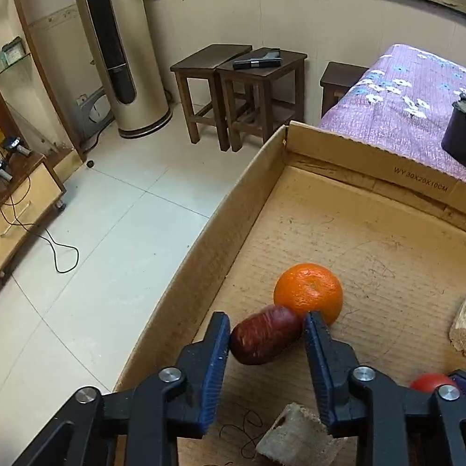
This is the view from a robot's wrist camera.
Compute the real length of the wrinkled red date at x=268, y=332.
It comes to about 3.0 cm.
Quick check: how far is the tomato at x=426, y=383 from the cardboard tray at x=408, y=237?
My estimate is 10.2 cm.
